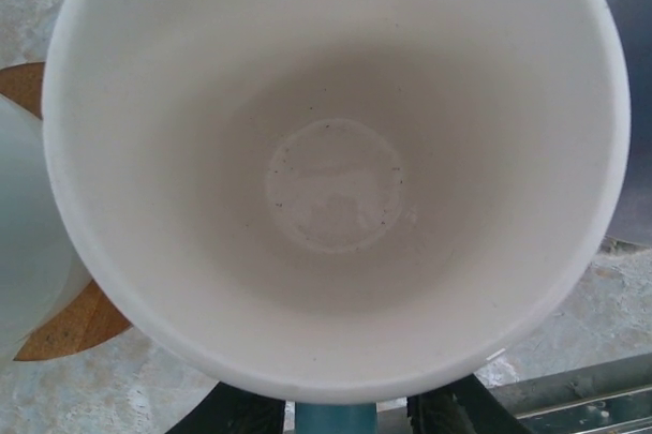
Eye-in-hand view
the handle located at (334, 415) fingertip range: 2 cm.
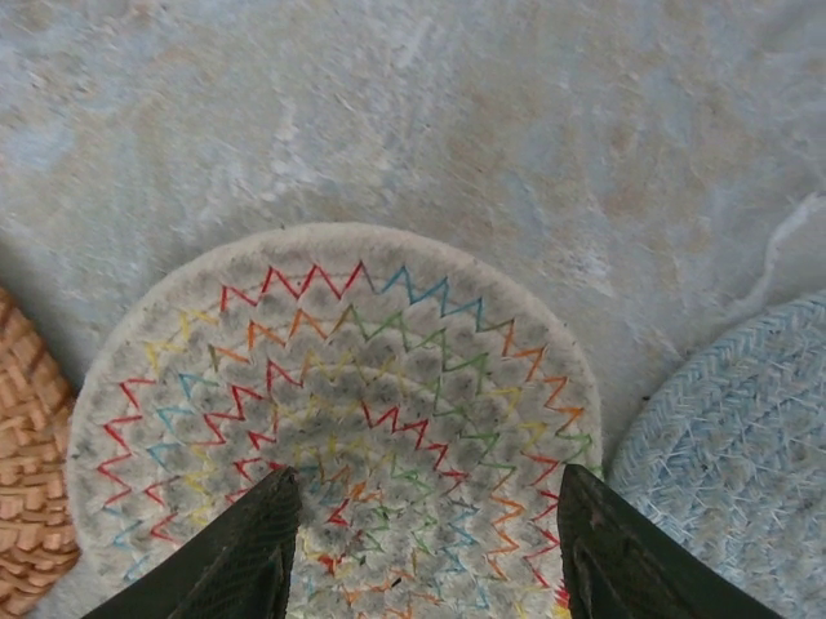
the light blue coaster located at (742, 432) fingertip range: 6 cm.
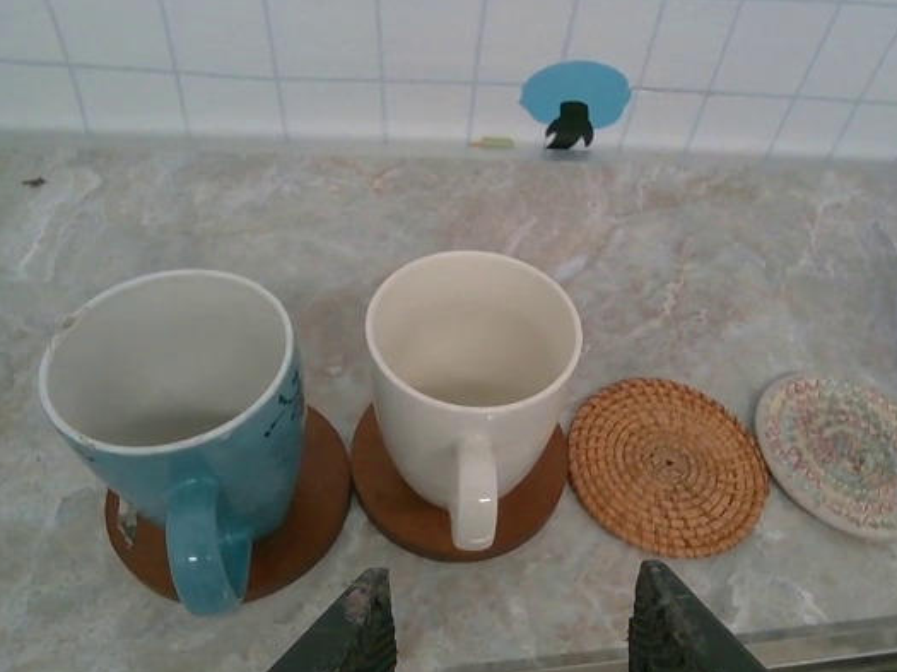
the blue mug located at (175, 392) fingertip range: 23 cm.
